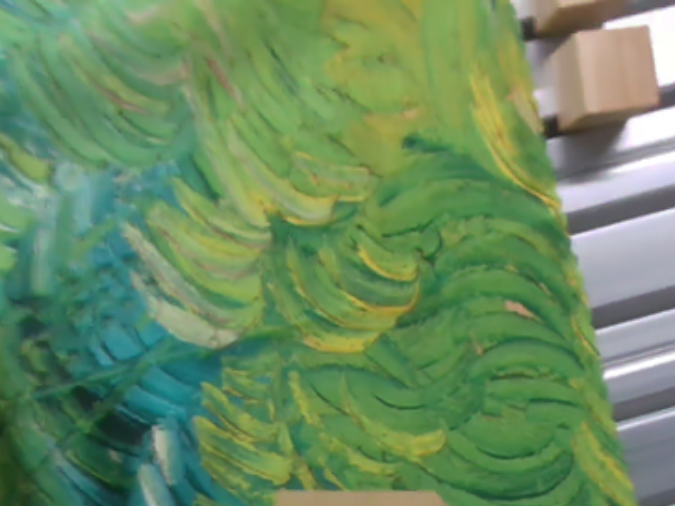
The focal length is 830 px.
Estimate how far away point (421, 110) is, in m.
0.334
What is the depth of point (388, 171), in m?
0.333
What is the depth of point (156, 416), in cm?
32.2
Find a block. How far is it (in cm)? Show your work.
Position in the image: (601, 65)
Endpoints: (555, 85), (653, 67)
Size in pixels = sqrt((653 - 555)^2 + (85 - 67)^2) = 100 px
Real size ≈ 3.7 cm
Depth = focal length * real size / size in pixels = 830 * 3.7 / 100 = 30.7 cm
